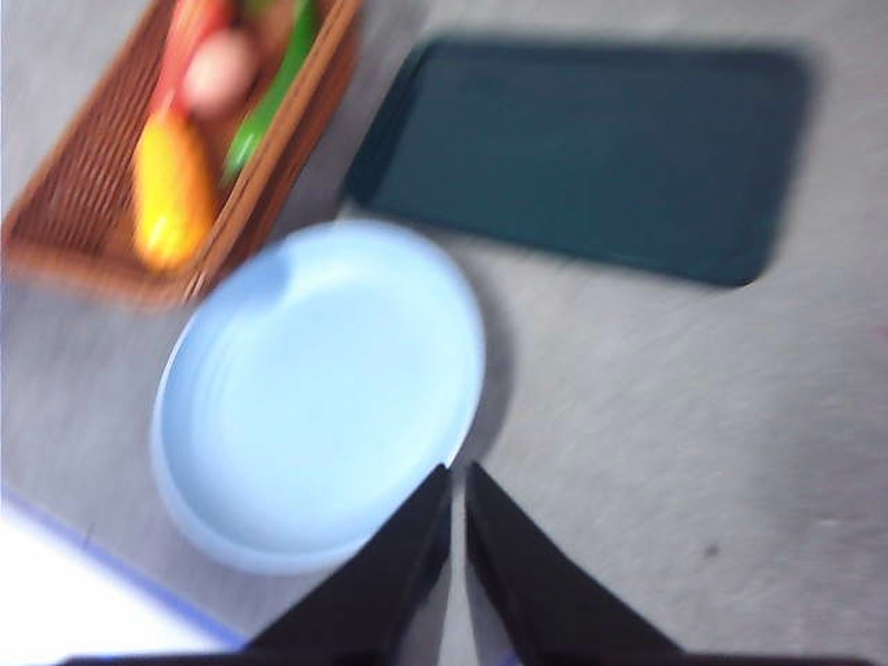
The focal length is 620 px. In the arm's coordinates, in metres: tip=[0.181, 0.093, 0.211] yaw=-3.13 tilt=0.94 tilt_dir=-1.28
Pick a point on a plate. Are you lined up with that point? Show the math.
Plate: pixel (319, 389)
Going straight down, the gripper lands at: (603, 597)
Gap right in the image ~ -0.152 m
Gap up in the image ~ 0.116 m
Image right, in the arm's axes = (cos(yaw), sin(yaw)) = (cos(-3.13), sin(-3.13)) = (-1.000, -0.012)
Image up, in the arm's axes = (-sin(yaw), cos(yaw)) = (0.012, -1.000)
Move = gap right * image right + gap up * image up = -0.152 * (-1.000, -0.012) + 0.116 * (0.012, -1.000) = (0.153, -0.114) m
Target = tip + move = (0.181, 0.093) + (0.153, -0.114) = (0.334, -0.021) m
Length of the move = sqrt(0.153**2 + (-0.114)**2) = 0.191 m
Lined up (within 0.02 m)? 0.191 >= 0.02, so no
